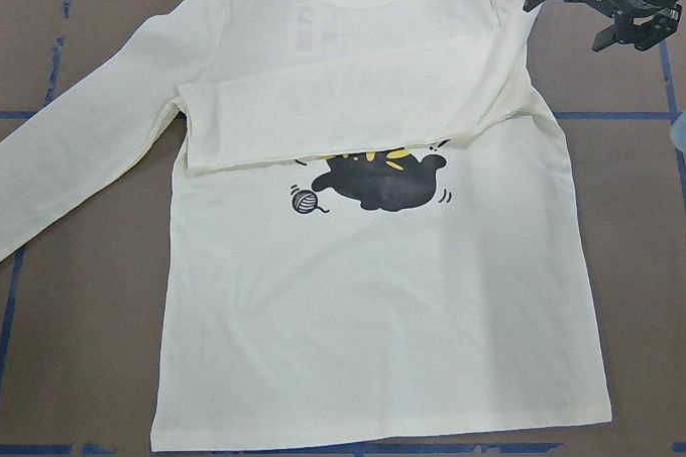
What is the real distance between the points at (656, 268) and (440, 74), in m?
0.359
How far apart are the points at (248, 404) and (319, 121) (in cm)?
35.0
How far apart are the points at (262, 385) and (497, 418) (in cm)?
26.0
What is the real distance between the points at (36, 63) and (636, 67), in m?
0.789
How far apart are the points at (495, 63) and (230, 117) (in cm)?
34.5
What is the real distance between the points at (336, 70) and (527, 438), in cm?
50.3
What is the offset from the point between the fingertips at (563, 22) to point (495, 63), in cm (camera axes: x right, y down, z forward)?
-5.1, 1.7, 13.6
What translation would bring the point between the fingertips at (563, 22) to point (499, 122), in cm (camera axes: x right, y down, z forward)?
-4.7, 9.4, 12.9
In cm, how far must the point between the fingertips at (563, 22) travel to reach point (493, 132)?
17.4
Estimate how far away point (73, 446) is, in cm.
75.8
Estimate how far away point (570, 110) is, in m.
0.902
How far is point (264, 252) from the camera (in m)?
0.832
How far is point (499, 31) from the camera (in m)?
0.932
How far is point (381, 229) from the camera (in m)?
0.845
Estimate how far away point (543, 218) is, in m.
0.849
